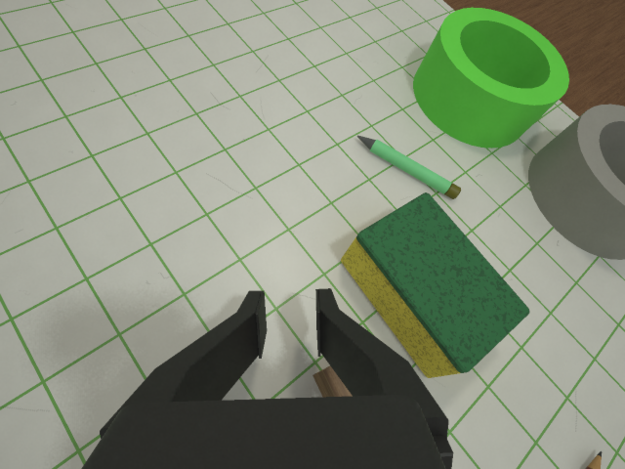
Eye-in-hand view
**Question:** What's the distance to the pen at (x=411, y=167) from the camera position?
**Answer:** about 26 cm

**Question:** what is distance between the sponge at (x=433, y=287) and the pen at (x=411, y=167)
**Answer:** about 11 cm

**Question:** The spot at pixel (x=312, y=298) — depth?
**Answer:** about 21 cm

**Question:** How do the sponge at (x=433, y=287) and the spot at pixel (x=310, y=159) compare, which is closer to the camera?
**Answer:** the sponge at (x=433, y=287)

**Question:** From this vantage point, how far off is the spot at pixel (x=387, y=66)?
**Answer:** about 32 cm

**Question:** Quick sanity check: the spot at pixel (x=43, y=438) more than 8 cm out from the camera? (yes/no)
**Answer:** yes

